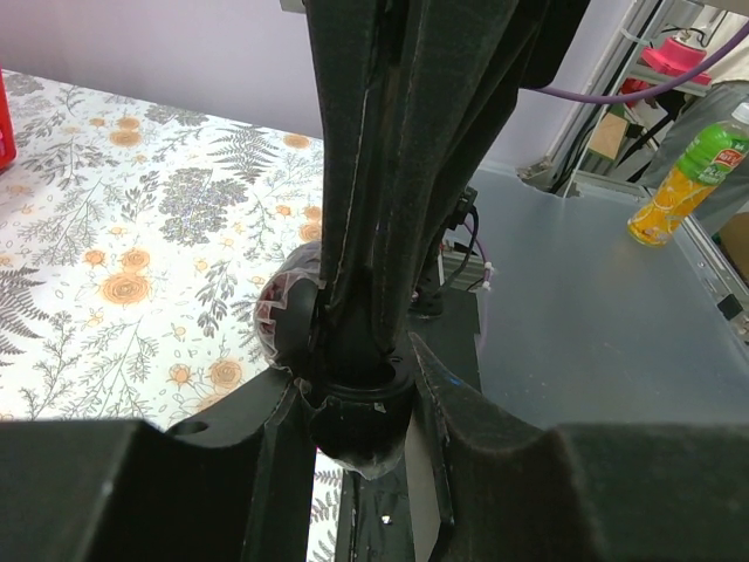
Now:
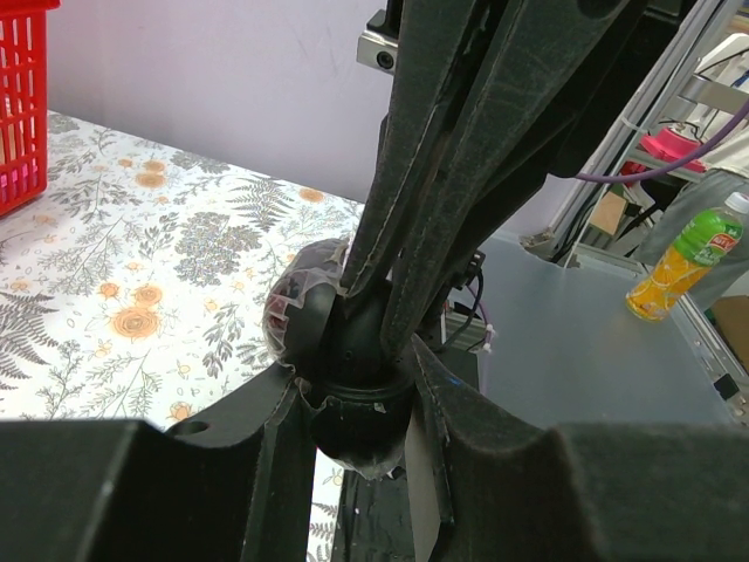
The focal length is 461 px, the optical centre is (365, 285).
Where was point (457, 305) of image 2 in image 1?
[453, 243]
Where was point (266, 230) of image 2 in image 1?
[251, 182]
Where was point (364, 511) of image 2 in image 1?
hidden
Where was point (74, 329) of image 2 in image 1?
[63, 300]
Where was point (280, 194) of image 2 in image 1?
[263, 143]
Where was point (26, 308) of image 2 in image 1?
[11, 283]
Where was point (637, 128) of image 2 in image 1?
[638, 39]
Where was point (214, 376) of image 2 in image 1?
[211, 336]
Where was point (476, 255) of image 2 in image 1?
[467, 193]
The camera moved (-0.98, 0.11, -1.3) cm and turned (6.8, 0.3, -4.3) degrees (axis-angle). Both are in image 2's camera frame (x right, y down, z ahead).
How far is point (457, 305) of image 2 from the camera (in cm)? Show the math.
Same point in image 1: (453, 243)
Lens distortion: small
Without the rotation = (453, 243) rotated by (-6.8, -0.3, 4.3) degrees = (451, 304)
Parallax in x = 451 - 457 = -6 px, too small to triangulate
Depth: about 60.9 cm
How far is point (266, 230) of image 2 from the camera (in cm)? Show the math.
Same point in image 1: (251, 182)
Lens distortion: small
Without the rotation = (251, 182) rotated by (-6.8, -0.3, 4.3) degrees = (257, 230)
Parallax in x = 257 - 266 = -9 px, too small to triangulate
Depth: about 64.0 cm
